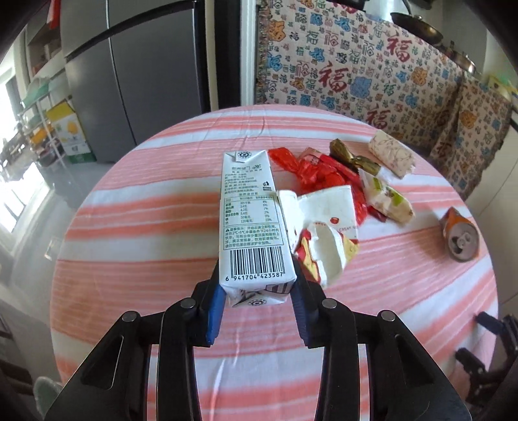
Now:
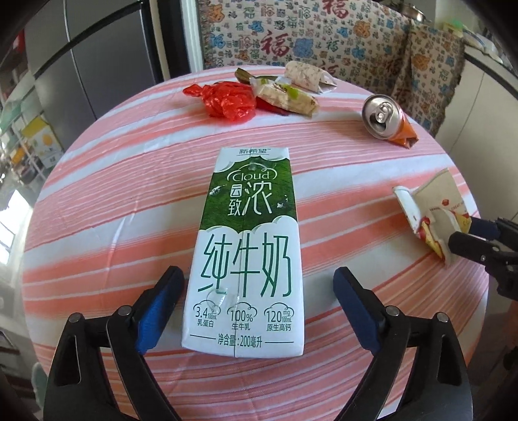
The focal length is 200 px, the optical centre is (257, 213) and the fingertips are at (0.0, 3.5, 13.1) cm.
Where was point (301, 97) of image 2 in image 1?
[402, 205]
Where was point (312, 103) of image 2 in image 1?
[410, 213]
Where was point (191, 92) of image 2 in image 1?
[281, 161]
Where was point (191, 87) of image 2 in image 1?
[281, 153]
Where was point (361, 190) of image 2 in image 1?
[431, 326]
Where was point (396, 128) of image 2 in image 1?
[469, 256]
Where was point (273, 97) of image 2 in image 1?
[379, 202]
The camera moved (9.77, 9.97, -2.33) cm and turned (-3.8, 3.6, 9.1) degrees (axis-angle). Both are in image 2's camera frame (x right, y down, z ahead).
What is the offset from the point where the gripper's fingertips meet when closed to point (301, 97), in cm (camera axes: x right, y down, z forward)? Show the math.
Match in image 1: (402, 205)
Lens distortion: too large to triangulate
Depth: about 21.9 cm
Right of the camera: about 5.6 cm
Down from the camera: about -14.8 cm
From the fingertips = (right, down, depth) - fingertips = (5.6, -14.8, 21.9) - (0.0, 3.5, 13.1) = (5.6, -18.3, 8.8) cm
Between the fingers? no
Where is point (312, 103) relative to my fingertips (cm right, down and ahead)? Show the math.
Match in image 1: (410, 213)
Lens distortion: too large to triangulate
Depth: about 22.1 cm
Right of the camera: about 7.1 cm
Down from the camera: about -14.1 cm
From the fingertips = (right, down, depth) - fingertips = (7.1, -14.1, 22.1) - (0.0, 3.5, 13.1) = (7.1, -17.6, 9.0) cm
Between the fingers? no
